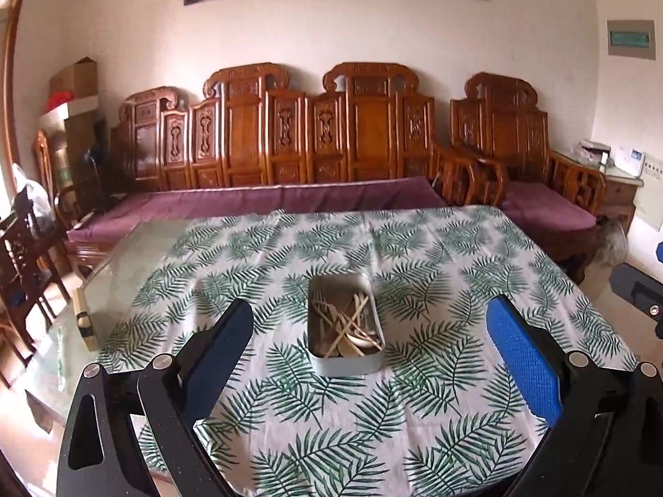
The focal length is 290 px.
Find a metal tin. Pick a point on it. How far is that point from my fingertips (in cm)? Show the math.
Where the fingertips would meet: pixel (370, 293), depth: about 13.1 cm
Metal tin: pixel (335, 287), depth: about 59.0 cm
Ahead = object depth - fingertip depth = 59.0 - 13.1 = 45.9 cm
Right of the fingertips: about -7.3 cm
Down from the fingertips: about 11.0 cm
Straight-line distance = sqrt(ahead^2 + right^2 + down^2) = sqrt(45.9^2 + (-7.3)^2 + 11.0^2) = 47.8 cm
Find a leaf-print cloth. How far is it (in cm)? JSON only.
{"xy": [443, 424], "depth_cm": 33.8}
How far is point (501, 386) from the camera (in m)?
0.388
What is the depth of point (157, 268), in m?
0.631
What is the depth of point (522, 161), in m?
1.627
